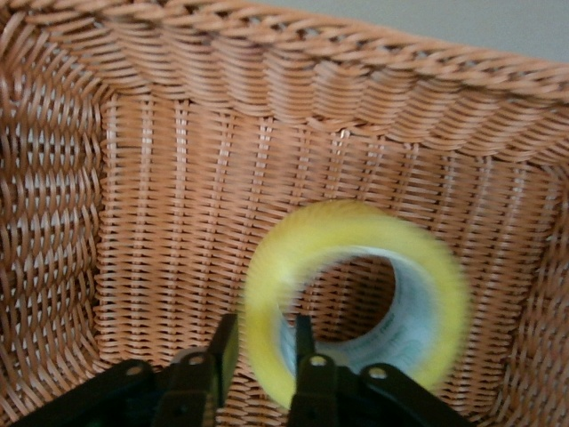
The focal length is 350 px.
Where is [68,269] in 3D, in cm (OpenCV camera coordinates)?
(-12.9, 3.1, 20.2)

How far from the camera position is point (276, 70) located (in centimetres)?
16.0

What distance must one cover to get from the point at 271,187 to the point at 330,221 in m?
0.06

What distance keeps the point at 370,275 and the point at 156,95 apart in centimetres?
16.7

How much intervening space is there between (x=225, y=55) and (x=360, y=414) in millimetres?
152

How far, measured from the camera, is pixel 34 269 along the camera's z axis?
18.3 cm

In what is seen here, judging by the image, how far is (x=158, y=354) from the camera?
0.23 metres

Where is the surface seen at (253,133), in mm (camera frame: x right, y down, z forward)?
(-20, -49, 202)

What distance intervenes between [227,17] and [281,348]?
146mm

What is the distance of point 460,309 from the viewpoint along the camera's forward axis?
154mm

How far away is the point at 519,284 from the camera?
216 millimetres

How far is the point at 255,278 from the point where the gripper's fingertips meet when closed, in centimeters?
3.3

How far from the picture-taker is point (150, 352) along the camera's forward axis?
0.23 meters

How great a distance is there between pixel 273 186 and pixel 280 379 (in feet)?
0.35

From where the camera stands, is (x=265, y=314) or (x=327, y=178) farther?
(x=327, y=178)

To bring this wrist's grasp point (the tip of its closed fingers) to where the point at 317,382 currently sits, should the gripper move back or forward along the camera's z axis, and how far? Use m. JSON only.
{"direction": "back", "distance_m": 0.059}

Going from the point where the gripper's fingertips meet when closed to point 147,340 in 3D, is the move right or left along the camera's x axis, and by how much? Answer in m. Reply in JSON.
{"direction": "left", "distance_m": 0.083}

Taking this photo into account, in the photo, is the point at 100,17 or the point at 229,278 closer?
the point at 100,17

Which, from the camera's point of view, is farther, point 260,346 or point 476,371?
point 476,371

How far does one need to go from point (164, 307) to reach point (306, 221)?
11.9 centimetres

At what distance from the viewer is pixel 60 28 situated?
150 mm

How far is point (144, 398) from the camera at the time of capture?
0.346 feet

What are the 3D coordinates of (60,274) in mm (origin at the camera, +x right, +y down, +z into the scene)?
(-132, 33, 198)

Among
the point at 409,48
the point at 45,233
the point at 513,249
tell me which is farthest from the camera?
the point at 513,249

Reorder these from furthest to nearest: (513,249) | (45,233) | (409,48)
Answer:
(513,249), (45,233), (409,48)

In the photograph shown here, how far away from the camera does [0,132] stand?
15.6 centimetres

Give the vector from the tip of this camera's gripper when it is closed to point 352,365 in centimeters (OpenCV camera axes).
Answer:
(4.6, 1.9, 2.5)
